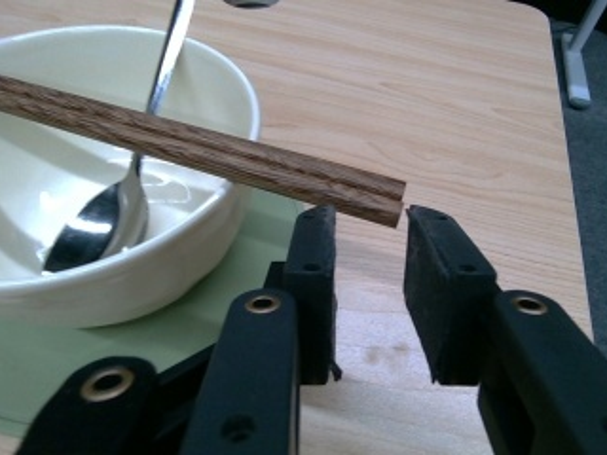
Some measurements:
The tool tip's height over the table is 0.066 m.
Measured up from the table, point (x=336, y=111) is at 0.000 m.
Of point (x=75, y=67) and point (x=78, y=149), point (x=75, y=67) is higher.
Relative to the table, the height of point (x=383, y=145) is 0.000 m.
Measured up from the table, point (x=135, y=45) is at 0.065 m.
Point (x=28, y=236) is 0.017 m above the table.
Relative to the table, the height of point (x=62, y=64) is 0.060 m.
